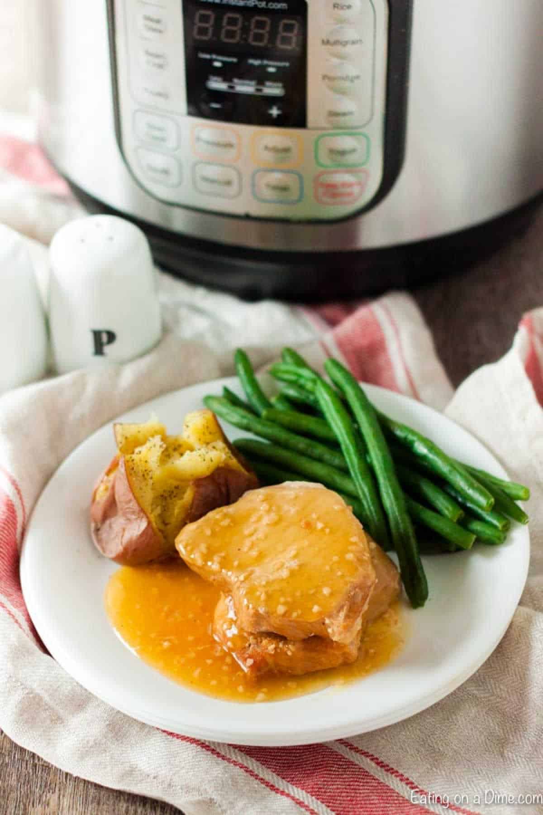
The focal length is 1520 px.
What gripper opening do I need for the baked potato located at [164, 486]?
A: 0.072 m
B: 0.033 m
A: 0.072 m
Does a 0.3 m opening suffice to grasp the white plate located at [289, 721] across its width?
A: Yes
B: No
A: Yes
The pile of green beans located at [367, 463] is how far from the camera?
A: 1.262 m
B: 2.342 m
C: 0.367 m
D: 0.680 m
D: 0.680 m
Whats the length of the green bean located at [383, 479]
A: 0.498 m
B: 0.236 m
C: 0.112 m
C: 0.112 m
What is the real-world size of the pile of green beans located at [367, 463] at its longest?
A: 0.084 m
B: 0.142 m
B: 0.142 m
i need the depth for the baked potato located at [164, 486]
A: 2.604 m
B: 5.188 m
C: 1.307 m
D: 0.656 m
D: 0.656 m
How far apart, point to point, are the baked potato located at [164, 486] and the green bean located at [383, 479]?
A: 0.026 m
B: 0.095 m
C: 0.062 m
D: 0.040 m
B: 0.095 m
